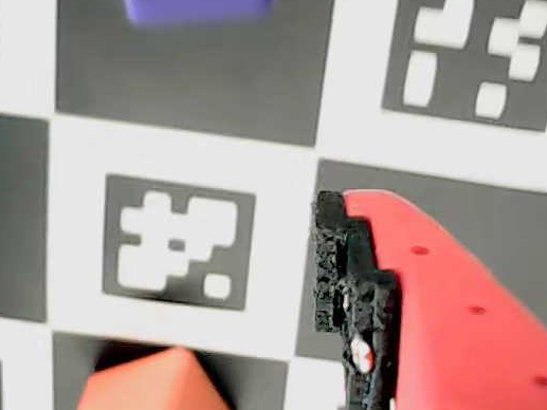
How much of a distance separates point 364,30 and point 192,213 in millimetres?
74

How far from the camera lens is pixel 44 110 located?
0.646 feet

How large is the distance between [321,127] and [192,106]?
36 millimetres

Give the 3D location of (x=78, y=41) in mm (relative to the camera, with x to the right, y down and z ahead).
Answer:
(-53, -44, 189)

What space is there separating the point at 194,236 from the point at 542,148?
103 mm

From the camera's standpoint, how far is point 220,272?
0.21 meters

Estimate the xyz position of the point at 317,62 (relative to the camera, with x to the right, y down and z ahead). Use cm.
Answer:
(1.2, -3.8, 18.3)

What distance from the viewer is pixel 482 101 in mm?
180

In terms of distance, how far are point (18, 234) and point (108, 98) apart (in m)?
0.06

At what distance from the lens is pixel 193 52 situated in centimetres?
18.5

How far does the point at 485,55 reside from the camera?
176 mm

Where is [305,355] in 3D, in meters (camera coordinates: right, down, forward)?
(0.010, 0.049, 0.225)

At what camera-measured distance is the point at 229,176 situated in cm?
20.1

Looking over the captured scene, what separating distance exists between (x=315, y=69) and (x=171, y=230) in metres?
0.07

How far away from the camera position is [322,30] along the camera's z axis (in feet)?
0.58

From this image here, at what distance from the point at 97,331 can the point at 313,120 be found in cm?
10.2

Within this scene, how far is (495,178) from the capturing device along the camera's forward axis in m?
0.19

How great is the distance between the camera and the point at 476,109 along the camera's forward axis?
18.1cm
